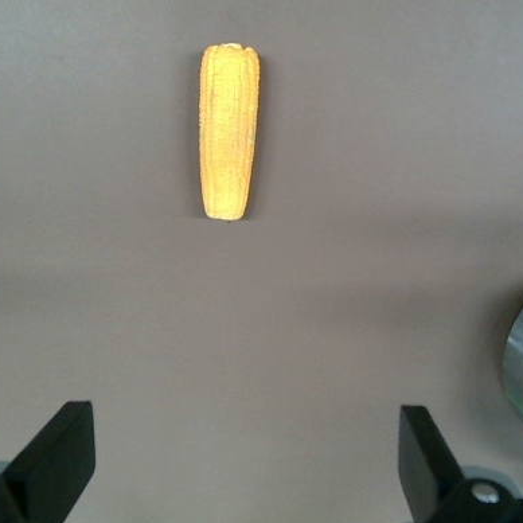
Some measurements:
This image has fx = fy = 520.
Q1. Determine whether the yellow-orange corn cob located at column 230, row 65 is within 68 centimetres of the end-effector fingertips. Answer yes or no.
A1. Yes

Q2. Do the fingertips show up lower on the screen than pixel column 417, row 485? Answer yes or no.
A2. No

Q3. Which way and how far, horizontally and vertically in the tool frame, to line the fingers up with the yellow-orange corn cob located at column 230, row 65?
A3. Left by 3.3 centimetres, up by 16.3 centimetres

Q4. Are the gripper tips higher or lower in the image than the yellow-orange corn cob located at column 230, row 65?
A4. Lower

